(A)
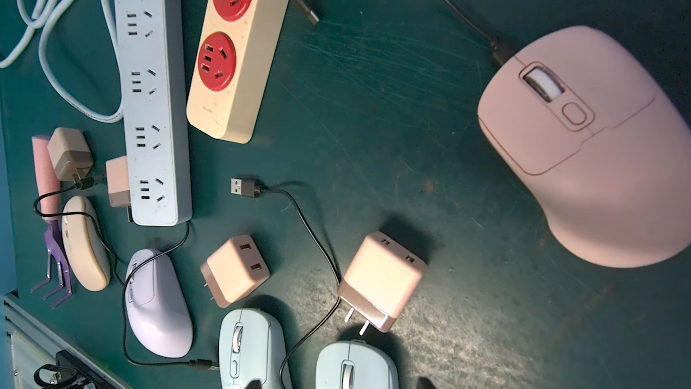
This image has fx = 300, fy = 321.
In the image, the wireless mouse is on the left.
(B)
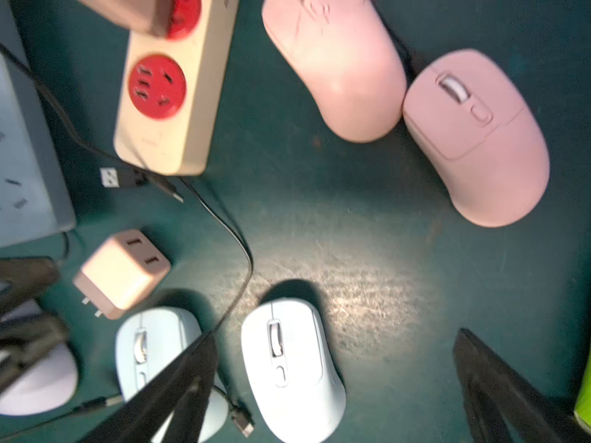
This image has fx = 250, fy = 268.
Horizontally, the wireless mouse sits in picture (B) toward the right.
